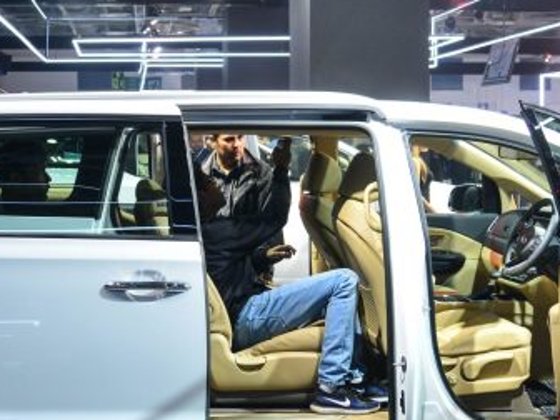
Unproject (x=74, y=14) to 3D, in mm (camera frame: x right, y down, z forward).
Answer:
(-4169, -3955, 22952)

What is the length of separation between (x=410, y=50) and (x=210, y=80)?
17702mm

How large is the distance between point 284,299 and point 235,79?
1586cm

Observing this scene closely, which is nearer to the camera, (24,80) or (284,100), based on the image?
(284,100)

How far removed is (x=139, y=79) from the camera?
2968 centimetres

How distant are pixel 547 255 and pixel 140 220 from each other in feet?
5.18

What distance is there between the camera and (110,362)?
341 centimetres

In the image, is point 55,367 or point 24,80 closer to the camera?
point 55,367

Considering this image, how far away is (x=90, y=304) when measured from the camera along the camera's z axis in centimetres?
339

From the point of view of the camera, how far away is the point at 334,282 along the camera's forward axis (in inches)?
160

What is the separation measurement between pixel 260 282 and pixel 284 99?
51.4 inches

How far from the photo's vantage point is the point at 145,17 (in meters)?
22.4

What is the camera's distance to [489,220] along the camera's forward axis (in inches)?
236

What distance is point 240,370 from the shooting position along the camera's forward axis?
4.01 meters

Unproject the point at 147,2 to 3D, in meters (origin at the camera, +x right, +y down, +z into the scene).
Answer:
(-2.12, -3.30, 18.16)

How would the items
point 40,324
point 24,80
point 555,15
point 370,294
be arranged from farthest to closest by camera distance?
1. point 24,80
2. point 555,15
3. point 370,294
4. point 40,324

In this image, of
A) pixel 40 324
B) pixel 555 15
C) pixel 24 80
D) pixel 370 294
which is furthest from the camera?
pixel 24 80

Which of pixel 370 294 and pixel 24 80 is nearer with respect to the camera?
pixel 370 294

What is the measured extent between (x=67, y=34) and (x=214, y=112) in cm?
2232

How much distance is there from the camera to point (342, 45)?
30.2 ft

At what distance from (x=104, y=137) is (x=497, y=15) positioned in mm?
20035

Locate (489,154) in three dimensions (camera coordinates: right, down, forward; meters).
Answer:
(0.82, -0.22, 4.55)

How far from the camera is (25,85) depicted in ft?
100
